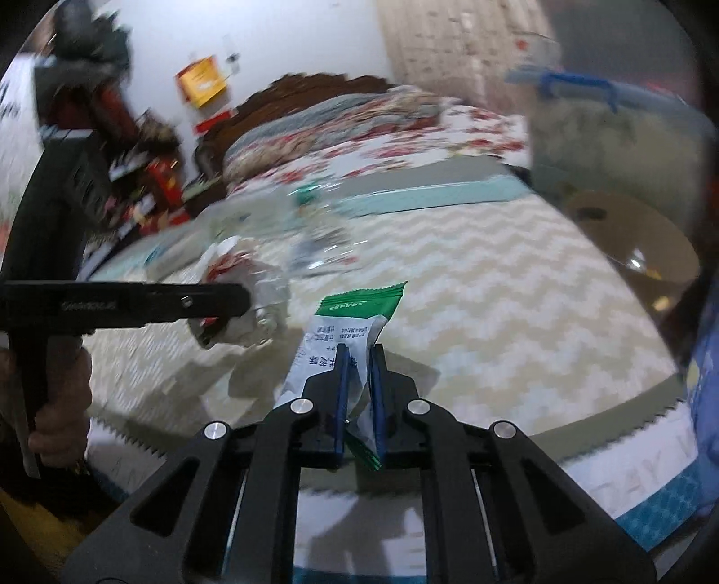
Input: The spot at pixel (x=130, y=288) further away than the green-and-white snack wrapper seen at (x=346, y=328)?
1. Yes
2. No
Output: 2
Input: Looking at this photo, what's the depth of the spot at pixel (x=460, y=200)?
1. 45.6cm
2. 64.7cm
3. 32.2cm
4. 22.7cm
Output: 3
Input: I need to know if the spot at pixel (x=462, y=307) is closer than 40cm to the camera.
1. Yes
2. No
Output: 1
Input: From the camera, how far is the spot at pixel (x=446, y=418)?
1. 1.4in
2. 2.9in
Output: 2
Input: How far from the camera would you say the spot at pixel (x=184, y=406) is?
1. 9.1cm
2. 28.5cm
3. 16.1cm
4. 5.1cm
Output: 3
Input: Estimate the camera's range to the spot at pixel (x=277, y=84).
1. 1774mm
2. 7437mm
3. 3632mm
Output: 1
